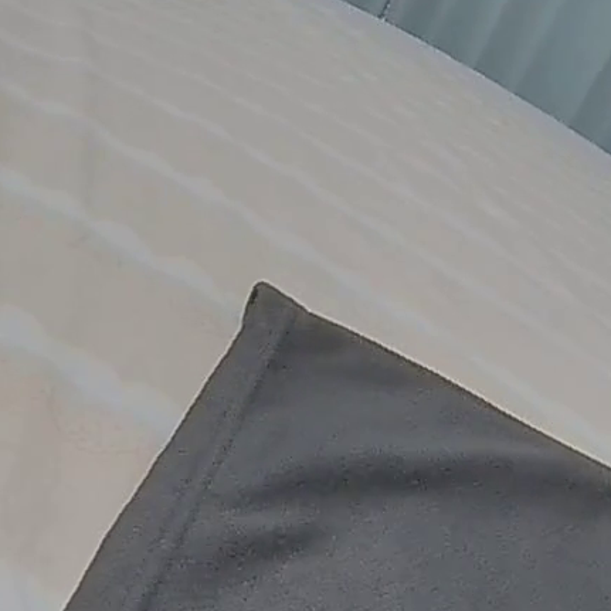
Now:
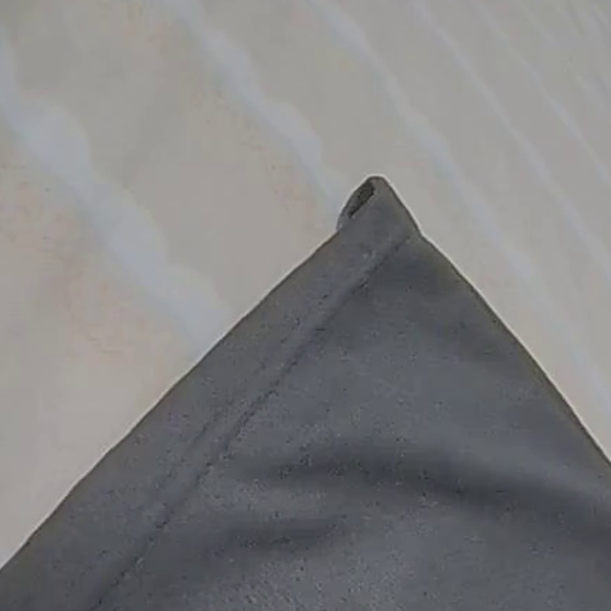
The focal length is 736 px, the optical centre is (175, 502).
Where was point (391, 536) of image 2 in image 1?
[363, 526]
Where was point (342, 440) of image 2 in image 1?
[296, 468]
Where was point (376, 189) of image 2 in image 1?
[261, 290]
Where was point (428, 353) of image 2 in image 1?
[345, 392]
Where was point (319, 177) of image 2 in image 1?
[216, 298]
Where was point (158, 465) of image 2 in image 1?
[160, 515]
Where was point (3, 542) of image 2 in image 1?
[62, 595]
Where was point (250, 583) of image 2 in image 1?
[259, 581]
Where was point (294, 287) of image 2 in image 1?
[222, 375]
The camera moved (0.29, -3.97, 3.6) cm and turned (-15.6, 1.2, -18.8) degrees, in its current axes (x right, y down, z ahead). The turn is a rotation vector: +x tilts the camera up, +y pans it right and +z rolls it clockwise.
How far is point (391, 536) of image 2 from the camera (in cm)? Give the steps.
In image 1: (363, 526)
Lens distortion: small
Without the rotation = (363, 526) rotated by (15.6, -1.2, 18.8) degrees = (365, 385)
Disparity in y = 385 - 536 = -151 px
Pixels from centre = 385 - 502 = -117 px
Depth = (focal length * move down - pixels from centre * move ahead) / disparity = (736 * (-3.97) - (-117) * 3.6) / (-151) = (-2921.92 - (-421.2)) / (-151) = -2500.72 / (-151) = 16.6 cm
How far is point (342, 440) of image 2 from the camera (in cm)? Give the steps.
In image 1: (296, 468)
Lens distortion: small
Without the rotation = (296, 468) rotated by (15.6, -1.2, 18.8) degrees = (324, 305)
Disparity in y = 305 - 440 = -135 px
Pixels from centre = 305 - 502 = -197 px
Depth = (focal length * move down - pixels from centre * move ahead) / disparity = (736 * (-3.97) - (-197) * 3.6) / (-135) = (-2921.92 - (-709.2)) / (-135) = -2212.72 / (-135) = 16.4 cm
